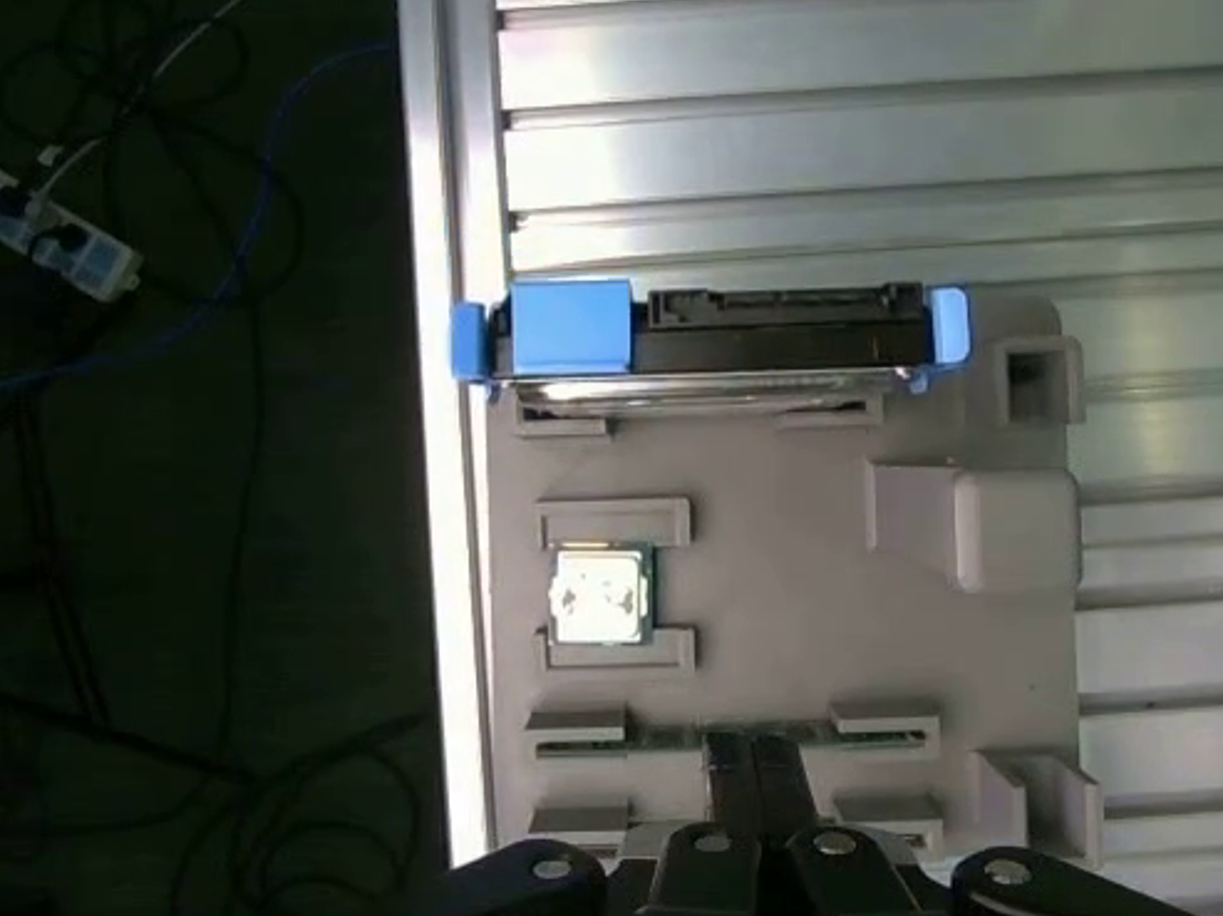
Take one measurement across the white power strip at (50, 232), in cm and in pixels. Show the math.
True span: about 7.5 cm
Opposite edges: (32, 262), (64, 209)
Apparent span = sqrt((64 - 32)^2 + (262 - 209)^2) = 62 px
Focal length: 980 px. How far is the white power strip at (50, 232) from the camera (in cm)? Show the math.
Depth = focal length * true span / apparent span = 980 * 7.5 / 62 = 118.5 cm
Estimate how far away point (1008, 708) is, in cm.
36.6
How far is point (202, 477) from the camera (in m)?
1.20
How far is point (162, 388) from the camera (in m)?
1.20
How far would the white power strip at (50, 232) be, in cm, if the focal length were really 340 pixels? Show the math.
Depth = focal length * true span / apparent span = 340 * 7.5 / 62 = 41.1 cm
